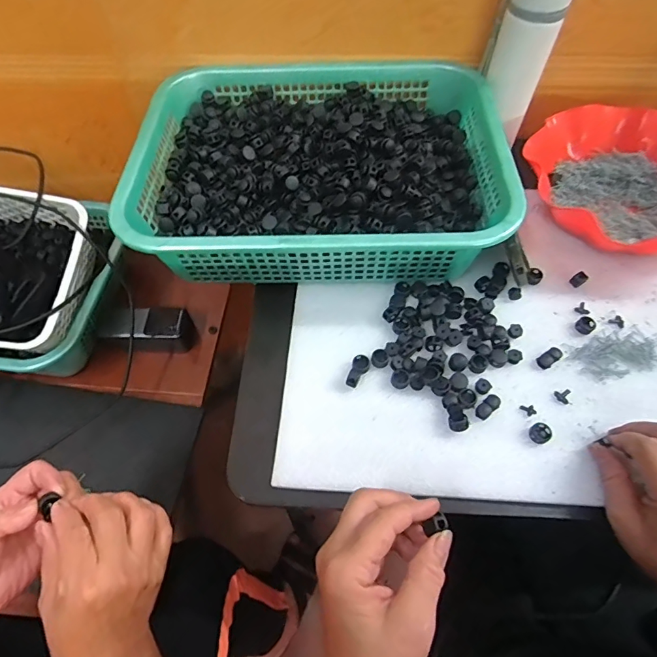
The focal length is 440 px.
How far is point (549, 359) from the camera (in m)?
0.432
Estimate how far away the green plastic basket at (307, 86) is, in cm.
49.7
